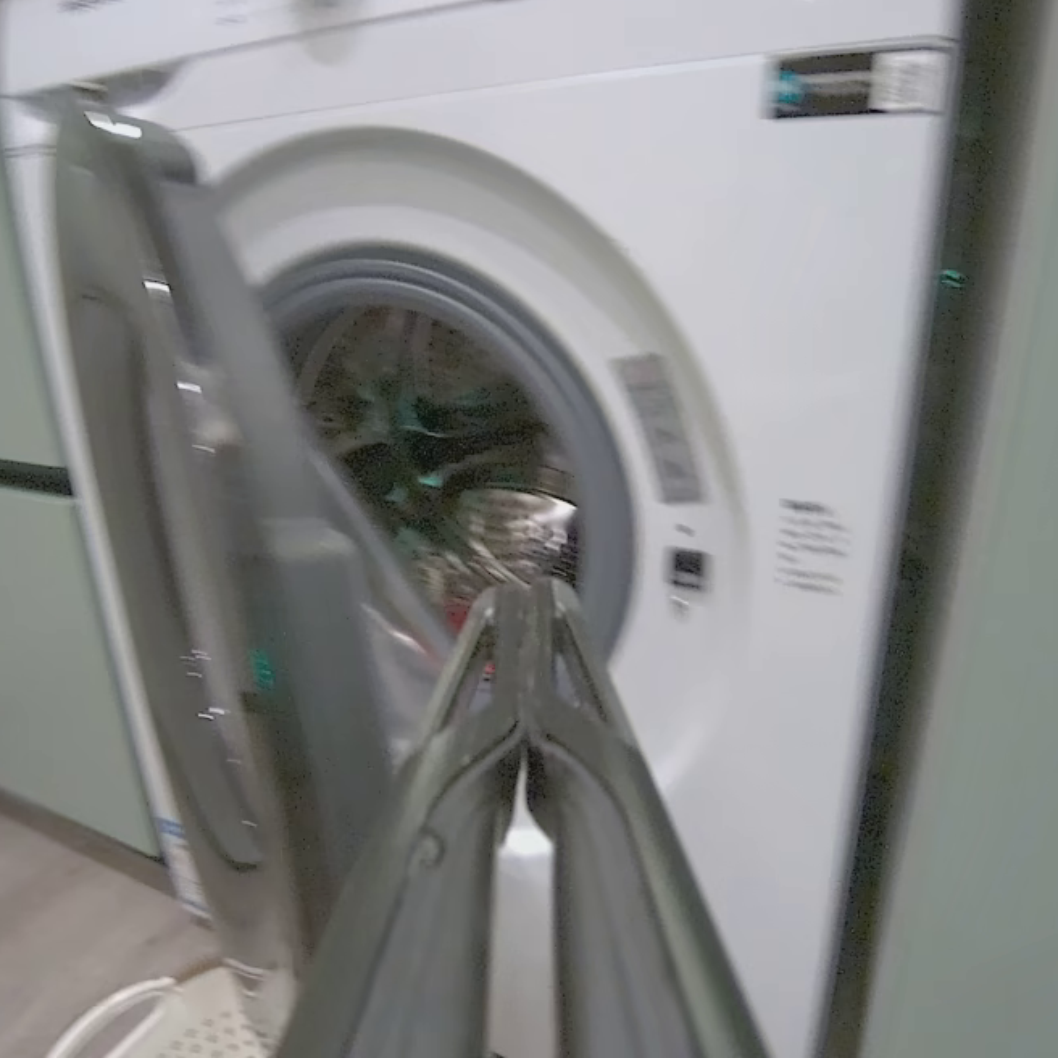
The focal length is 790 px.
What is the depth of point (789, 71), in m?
0.350
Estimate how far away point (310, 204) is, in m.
0.477
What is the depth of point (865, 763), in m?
0.432
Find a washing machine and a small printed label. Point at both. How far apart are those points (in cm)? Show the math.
Washing machine: at (474, 157), depth ≈ 42.5 cm
Small printed label: at (862, 79), depth ≈ 33.9 cm
Difference in the image plane ≈ 17.4 cm
Depth difference = 42.5 - 33.9 = 8.6 cm
Distance = √(difference in the image plane² + depth difference²) = √(17.4² + 8.6²) = 19.4 cm
